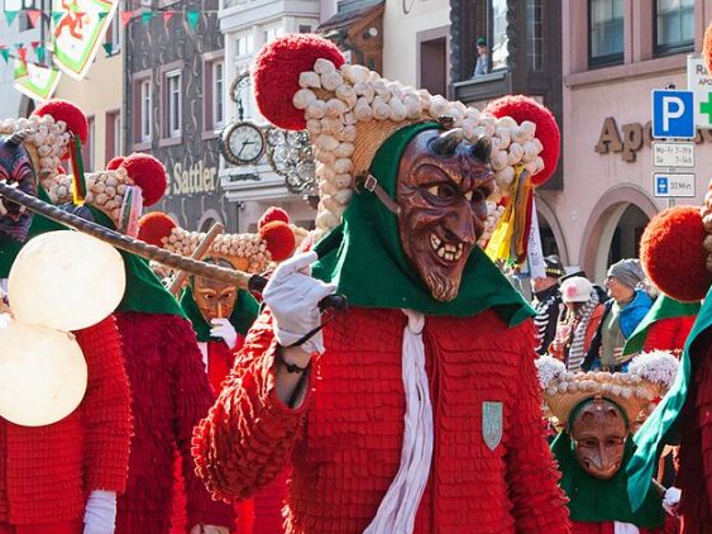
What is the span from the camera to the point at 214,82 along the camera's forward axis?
1535 inches

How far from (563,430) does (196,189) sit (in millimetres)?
33613

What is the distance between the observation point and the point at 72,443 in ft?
19.2

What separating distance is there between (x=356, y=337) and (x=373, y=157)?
1.48 ft

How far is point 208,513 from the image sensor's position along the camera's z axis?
6822 mm

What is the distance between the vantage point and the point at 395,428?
4.06 meters

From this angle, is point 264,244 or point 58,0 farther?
point 58,0

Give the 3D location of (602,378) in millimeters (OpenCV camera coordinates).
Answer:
(869, 394, 6482)

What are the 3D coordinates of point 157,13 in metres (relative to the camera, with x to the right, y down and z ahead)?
(-3.71, -4.74, 34.66)

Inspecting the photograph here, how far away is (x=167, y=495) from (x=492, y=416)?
3.16 metres

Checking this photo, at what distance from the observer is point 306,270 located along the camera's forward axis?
391 cm

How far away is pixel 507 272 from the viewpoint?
4.93 meters

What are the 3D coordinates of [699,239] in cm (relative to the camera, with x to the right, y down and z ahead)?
(82, -7, 439)

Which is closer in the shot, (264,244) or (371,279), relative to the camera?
(371,279)

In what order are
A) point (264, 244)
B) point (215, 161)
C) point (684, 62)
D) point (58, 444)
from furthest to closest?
point (215, 161) > point (684, 62) > point (264, 244) > point (58, 444)

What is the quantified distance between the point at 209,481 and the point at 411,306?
61cm

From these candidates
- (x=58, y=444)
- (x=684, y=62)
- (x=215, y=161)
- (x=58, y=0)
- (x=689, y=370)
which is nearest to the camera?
(x=689, y=370)

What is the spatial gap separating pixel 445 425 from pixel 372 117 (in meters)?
0.74

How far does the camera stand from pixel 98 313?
193 inches

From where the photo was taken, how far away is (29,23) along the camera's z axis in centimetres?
4549

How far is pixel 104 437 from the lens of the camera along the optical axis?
234 inches

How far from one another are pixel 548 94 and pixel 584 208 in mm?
1838

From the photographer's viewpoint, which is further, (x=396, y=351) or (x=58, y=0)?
(x=58, y=0)
